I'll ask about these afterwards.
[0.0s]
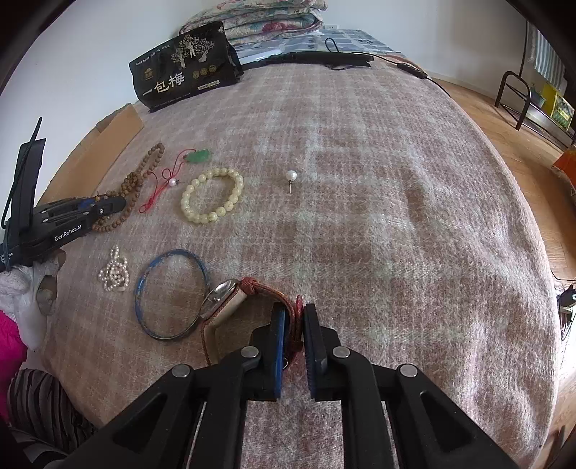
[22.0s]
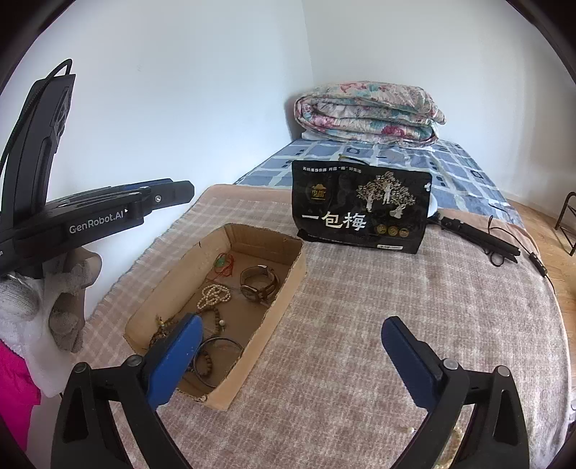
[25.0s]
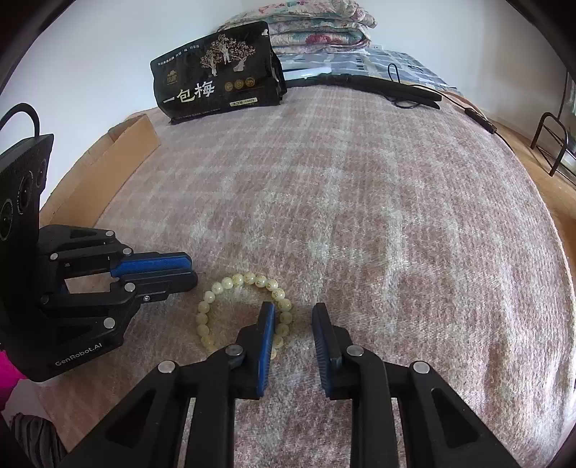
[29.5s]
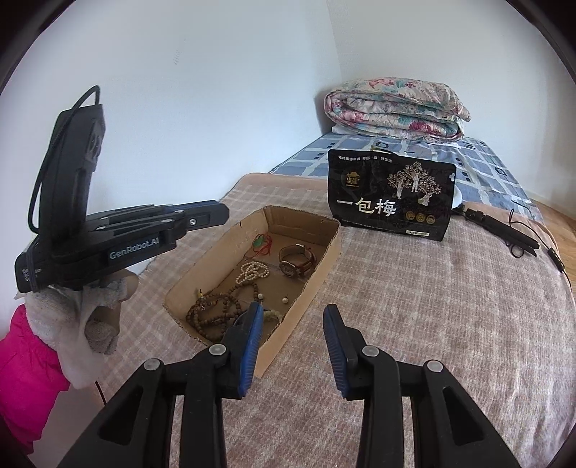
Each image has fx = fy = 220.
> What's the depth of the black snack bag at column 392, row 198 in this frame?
36.1 centimetres
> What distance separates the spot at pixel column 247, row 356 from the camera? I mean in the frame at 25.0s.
7.8 centimetres
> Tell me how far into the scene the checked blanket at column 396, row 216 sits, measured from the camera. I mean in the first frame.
14.3 centimetres
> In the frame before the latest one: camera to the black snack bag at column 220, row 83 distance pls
27.2 centimetres
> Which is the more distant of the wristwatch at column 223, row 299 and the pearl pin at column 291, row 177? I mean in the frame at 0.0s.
The pearl pin
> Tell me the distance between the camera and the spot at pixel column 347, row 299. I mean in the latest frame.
30.6 centimetres
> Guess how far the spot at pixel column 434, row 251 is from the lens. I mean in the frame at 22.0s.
35.4 centimetres
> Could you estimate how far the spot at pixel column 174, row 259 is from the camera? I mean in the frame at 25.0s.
13.7 centimetres
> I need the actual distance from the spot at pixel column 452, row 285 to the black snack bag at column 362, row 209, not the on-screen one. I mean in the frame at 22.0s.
20.3 centimetres
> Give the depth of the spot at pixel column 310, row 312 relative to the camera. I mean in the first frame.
10.4 centimetres
